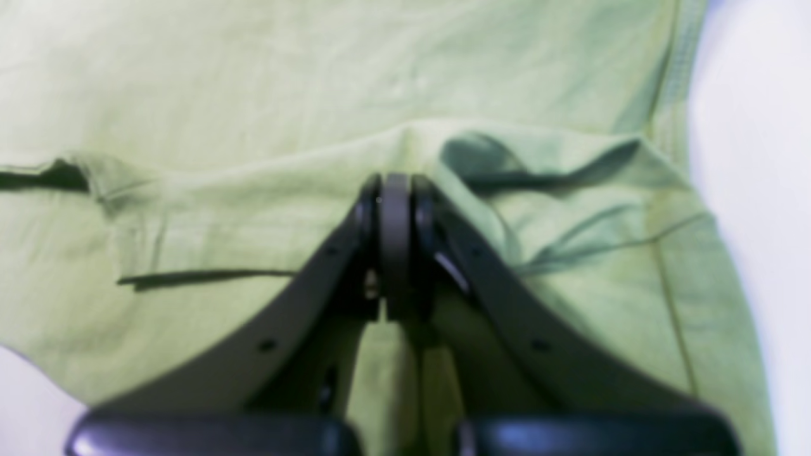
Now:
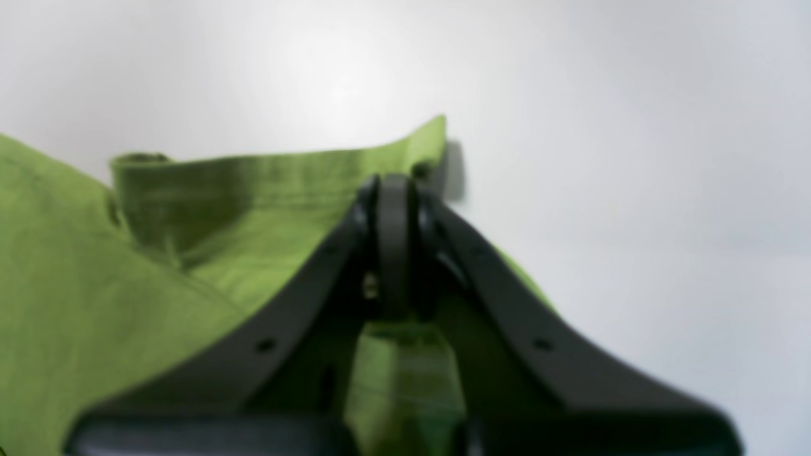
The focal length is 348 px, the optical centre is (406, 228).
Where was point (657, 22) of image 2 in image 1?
out of view
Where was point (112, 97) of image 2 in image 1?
[4, 138]
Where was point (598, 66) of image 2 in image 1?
out of view
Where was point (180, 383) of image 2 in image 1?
on the gripper
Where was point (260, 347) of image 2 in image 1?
on the gripper
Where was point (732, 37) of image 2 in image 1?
out of view
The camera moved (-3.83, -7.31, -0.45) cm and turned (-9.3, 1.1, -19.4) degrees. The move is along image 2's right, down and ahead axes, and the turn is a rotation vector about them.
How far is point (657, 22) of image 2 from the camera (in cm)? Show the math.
Match in image 1: out of view, so can't triangulate
Depth by eye: about 11.6 cm
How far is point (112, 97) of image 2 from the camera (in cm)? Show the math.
Match in image 1: (4, 138)
Lens distortion: too large to triangulate
Depth by eye: about 14.9 cm
